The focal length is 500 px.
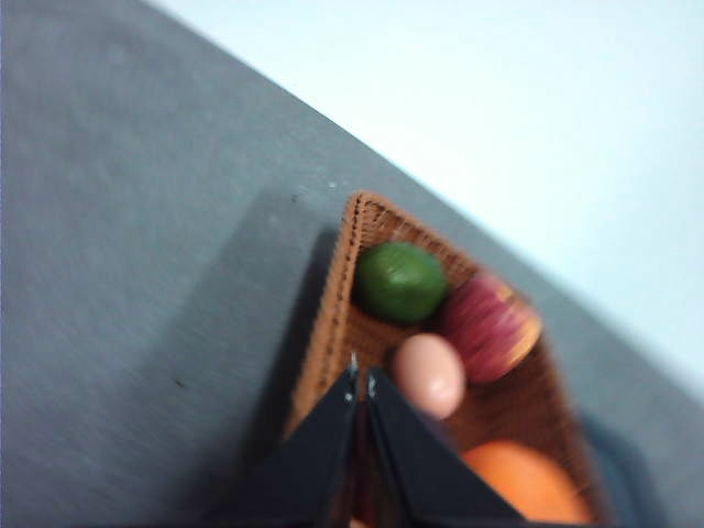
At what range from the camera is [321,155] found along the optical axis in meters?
0.596

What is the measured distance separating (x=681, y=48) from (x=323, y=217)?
0.537m

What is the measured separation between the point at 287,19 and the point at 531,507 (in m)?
0.655

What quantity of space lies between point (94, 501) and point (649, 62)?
761mm

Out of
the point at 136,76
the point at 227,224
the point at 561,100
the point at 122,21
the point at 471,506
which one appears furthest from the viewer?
the point at 561,100

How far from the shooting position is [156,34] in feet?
1.878

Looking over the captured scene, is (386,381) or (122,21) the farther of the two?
(122,21)

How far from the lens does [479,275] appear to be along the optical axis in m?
0.384

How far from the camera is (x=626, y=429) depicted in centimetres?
53.5

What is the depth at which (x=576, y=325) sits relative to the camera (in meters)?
0.703

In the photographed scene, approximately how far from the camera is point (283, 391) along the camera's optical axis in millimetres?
285

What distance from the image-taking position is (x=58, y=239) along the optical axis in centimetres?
27.0

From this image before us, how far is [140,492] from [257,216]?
0.245 metres

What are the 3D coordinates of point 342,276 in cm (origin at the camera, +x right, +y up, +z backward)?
(-1.3, -0.8, -28.4)

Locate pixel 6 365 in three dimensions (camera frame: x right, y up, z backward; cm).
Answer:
(-14.7, -4.2, -20.5)

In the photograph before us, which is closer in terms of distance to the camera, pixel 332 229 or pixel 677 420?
pixel 332 229

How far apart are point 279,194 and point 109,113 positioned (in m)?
0.148

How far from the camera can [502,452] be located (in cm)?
25.4

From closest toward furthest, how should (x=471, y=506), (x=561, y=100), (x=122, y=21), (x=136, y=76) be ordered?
(x=471, y=506), (x=136, y=76), (x=122, y=21), (x=561, y=100)

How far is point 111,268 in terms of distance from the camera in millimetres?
276

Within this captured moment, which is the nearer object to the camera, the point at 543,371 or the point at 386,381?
the point at 386,381

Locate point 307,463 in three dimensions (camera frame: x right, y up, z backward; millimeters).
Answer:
(-10, -33, -83)

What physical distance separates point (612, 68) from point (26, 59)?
0.664 m
